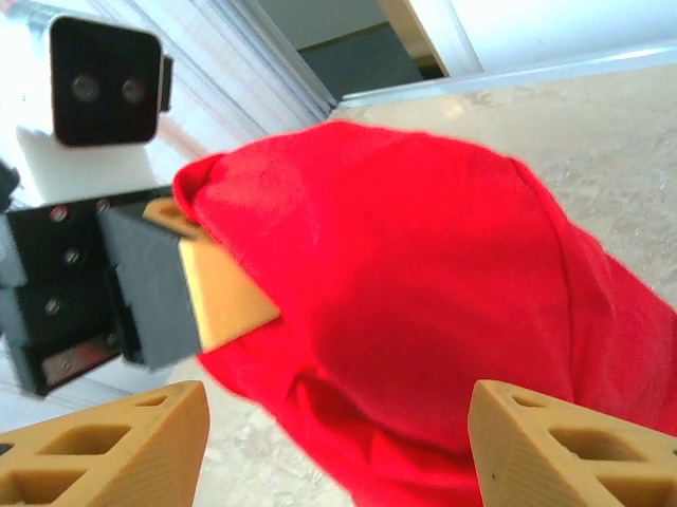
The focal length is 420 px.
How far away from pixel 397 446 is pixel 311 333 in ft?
0.159

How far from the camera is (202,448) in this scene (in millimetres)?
93

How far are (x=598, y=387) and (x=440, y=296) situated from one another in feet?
0.193

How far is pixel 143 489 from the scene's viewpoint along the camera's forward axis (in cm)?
6.6

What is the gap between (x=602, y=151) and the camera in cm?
41.6

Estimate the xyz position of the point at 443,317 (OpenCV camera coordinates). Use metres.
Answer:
(0.030, 0.018, 0.116)

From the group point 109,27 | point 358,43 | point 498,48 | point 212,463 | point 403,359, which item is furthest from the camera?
point 358,43

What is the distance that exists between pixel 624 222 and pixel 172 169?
634 millimetres

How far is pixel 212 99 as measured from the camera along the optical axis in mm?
718

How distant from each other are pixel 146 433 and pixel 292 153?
0.085 m

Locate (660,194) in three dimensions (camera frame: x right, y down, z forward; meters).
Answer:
(0.284, -0.049, 0.361)

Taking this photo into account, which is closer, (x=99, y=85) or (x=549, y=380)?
(x=549, y=380)

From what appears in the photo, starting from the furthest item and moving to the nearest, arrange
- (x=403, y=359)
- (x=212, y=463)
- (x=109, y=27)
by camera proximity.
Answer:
(x=212, y=463)
(x=109, y=27)
(x=403, y=359)

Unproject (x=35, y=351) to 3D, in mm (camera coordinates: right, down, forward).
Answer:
(-102, 34, 140)

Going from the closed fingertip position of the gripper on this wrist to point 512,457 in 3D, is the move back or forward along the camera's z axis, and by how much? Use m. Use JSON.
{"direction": "back", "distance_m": 0.021}

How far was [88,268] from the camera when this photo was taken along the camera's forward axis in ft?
0.481

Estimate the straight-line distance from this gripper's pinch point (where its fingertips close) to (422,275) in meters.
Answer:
0.042

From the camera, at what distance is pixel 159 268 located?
0.426 feet

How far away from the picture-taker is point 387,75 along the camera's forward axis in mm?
2293

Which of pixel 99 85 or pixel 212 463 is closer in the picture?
pixel 99 85

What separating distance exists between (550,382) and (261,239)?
9.1cm

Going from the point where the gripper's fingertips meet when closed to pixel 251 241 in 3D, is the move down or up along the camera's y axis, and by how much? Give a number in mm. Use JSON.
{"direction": "up", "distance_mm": 37}

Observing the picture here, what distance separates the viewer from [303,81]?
2.631 feet

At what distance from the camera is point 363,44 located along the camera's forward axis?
269.0 centimetres

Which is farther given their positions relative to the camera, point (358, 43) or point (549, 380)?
point (358, 43)

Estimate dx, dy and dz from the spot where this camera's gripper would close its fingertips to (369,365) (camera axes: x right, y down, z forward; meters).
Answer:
(0.009, -0.002, 0.021)
